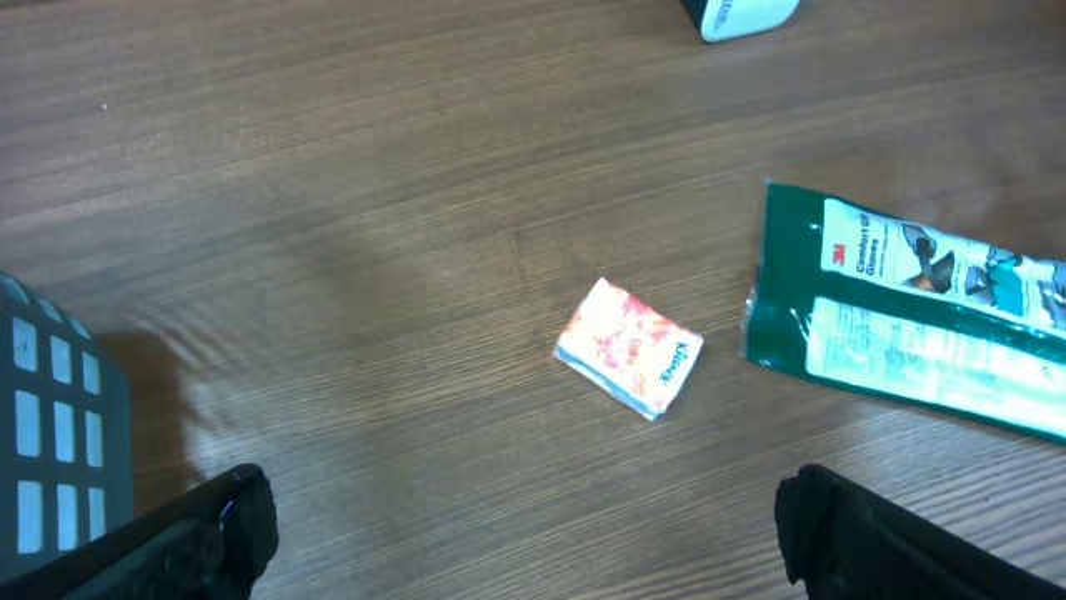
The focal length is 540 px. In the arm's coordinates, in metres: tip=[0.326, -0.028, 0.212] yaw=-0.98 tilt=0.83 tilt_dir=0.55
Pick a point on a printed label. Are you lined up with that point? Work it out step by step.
Printed label: at (883, 352)
Going straight down, the gripper lands at: (513, 505)
Offset right in the picture ≈ 0.236 m
Offset up in the picture ≈ 0.093 m
Picture right, in the arm's axes = (cos(yaw), sin(yaw)) = (cos(-0.98), sin(-0.98)) = (0.557, -0.830)
Picture up, in the arm's axes = (-sin(yaw), cos(yaw)) = (0.830, 0.557)
Move = offset right * picture right + offset up * picture up = 0.236 * (0.557, -0.830) + 0.093 * (0.830, 0.557) = (0.209, -0.144) m
Goal = tip + move = (0.326, -0.028) + (0.209, -0.144) = (0.535, -0.172) m
Distance to move = sqrt(0.209^2 + (-0.144)^2) = 0.254 m
Lined up (within 0.02 m)? 0.254 >= 0.02, so no
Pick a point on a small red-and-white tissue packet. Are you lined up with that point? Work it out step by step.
Small red-and-white tissue packet: at (623, 344)
Going straight down, the gripper lands at: (513, 505)
Offset right in the picture ≈ 0.062 m
Offset up in the picture ≈ 0.089 m
Picture right, in the arm's axes = (cos(yaw), sin(yaw)) = (cos(-0.98), sin(-0.98)) = (0.557, -0.830)
Picture up, in the arm's axes = (-sin(yaw), cos(yaw)) = (0.830, 0.557)
Move = offset right * picture right + offset up * picture up = 0.062 * (0.557, -0.830) + 0.089 * (0.830, 0.557) = (0.108, -0.002) m
Goal = tip + move = (0.326, -0.028) + (0.108, -0.002) = (0.434, -0.030) m
Distance to move = sqrt(0.108^2 + (-0.002)^2) = 0.108 m
Lined up (within 0.02 m)? 0.108 >= 0.02, so no
